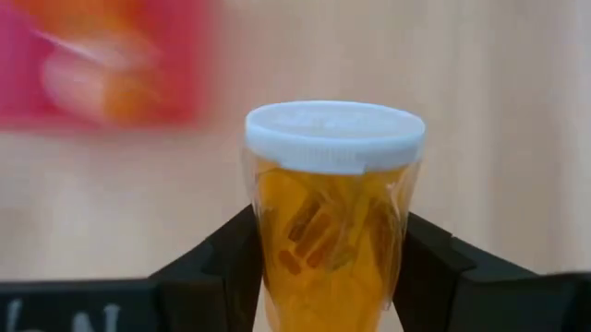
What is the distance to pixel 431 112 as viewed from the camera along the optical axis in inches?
6.97

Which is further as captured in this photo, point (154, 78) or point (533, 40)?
point (154, 78)

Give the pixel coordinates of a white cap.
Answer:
[334, 136]

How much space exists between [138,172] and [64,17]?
0.415 ft

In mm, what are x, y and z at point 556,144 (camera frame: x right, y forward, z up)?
(148, 167, 12)

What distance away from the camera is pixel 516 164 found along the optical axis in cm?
17.0

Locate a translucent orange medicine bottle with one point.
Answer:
(329, 242)

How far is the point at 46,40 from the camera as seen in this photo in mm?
214

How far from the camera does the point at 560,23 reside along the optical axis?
0.167m

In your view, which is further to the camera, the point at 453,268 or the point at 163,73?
the point at 163,73

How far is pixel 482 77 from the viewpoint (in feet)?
0.567

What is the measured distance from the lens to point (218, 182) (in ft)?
0.641

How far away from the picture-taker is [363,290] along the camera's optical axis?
0.256 ft

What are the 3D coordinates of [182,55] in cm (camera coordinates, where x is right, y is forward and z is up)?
(-7.6, 20.0, 7.4)

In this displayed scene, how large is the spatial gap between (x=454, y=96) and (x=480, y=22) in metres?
0.046

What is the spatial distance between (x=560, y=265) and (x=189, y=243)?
22.2cm

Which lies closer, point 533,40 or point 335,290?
point 335,290

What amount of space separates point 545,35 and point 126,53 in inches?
10.33

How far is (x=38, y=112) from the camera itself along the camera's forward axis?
0.216m
